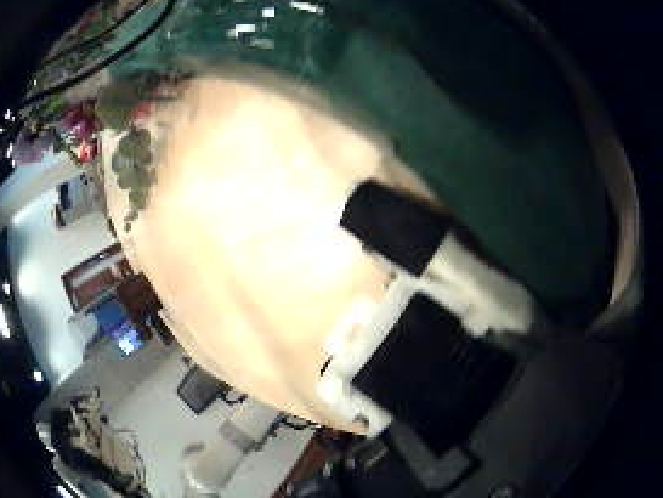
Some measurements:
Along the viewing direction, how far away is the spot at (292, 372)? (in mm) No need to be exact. approximately 142 millimeters
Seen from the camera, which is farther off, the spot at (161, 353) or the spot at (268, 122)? the spot at (161, 353)
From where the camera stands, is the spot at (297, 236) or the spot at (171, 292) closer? the spot at (297, 236)
